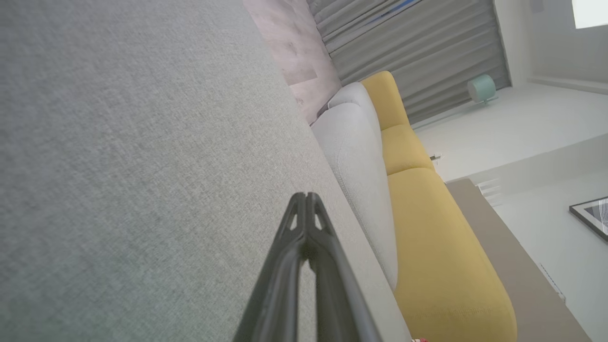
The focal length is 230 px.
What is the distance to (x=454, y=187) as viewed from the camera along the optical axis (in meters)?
1.73

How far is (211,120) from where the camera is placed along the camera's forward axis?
0.603ft

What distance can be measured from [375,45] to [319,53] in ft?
3.30

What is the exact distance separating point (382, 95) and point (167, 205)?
9.073ft

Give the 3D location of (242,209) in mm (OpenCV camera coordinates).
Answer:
(-48, 22, 182)

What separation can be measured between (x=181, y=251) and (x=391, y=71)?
3.67 metres

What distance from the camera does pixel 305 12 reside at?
8.740ft

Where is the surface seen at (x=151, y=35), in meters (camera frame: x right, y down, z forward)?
(-0.109, -0.104, 0.161)

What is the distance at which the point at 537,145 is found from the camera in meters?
1.66

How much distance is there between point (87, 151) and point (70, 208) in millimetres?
28

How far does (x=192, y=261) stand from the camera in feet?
0.45

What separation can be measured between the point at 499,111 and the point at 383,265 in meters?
2.75

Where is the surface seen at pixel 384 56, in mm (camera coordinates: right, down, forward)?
(1091, -1708, 3142)

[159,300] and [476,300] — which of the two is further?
[476,300]

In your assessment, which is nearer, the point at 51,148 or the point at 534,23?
the point at 51,148

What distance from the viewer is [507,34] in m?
2.69

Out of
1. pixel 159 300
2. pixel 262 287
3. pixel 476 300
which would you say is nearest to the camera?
pixel 262 287

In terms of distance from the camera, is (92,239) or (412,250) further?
(412,250)

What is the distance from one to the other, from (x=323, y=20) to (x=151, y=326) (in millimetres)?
3760

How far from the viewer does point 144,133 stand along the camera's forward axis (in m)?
0.13

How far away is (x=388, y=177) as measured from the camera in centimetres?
166.3

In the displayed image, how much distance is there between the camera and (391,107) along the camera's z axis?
2.57 meters

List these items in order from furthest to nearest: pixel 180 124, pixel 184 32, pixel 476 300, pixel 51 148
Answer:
pixel 476 300 → pixel 184 32 → pixel 180 124 → pixel 51 148
